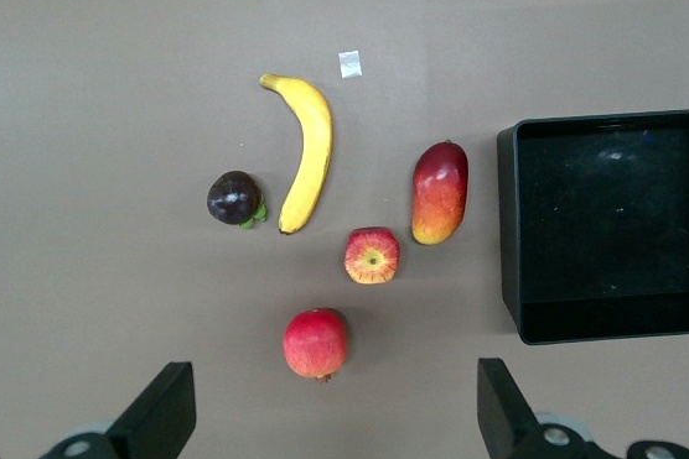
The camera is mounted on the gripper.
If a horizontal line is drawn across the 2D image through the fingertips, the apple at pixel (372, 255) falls above it.
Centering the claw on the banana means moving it 6.5 cm left and 13.3 cm up.
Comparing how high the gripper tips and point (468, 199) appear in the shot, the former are lower.
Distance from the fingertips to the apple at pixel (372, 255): 37.8 cm.
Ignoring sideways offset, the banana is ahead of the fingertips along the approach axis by 40.1 cm.
